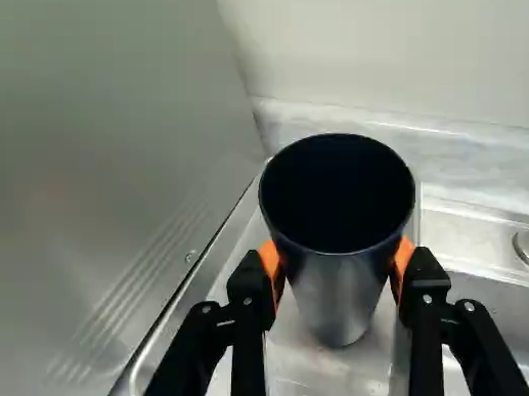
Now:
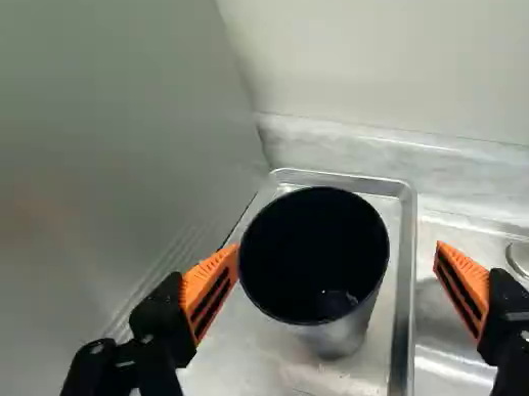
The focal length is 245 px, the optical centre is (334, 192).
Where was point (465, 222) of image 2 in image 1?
[469, 211]
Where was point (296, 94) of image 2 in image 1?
[293, 76]
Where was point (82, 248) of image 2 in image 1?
[58, 234]
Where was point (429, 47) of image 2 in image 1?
[435, 21]
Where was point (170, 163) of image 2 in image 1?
[156, 144]
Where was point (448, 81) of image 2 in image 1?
[455, 59]
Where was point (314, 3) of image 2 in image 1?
out of view
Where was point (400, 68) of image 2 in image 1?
[404, 45]
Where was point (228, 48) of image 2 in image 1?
[219, 21]
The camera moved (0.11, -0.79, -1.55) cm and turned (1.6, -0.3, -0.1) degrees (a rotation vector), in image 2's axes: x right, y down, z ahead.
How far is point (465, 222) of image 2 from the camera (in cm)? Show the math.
In image 1: (469, 211)
Lens distortion: small
With the camera's turn undone = (469, 211) rotated by (-1.6, 0.3, 0.1) degrees = (471, 218)
Shift in x = 471 - 465 = 6 px, too small to triangulate
Depth: about 35.1 cm
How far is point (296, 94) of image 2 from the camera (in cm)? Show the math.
In image 1: (293, 76)
Lens distortion: small
With the camera's turn undone = (293, 76) rotated by (-1.6, 0.3, 0.1) degrees = (295, 84)
Shift in y = 84 - 94 = -10 px
Pixels from centre = 84 - 192 = -108 px
Depth = (focal length * move down - pixels from centre * move ahead) / shift = (245 * (-0.79) - (-108) * (-1.55)) / (-10) = (-193.55 - 167.4) / (-10) = -360.95 / (-10) = 36.1 cm
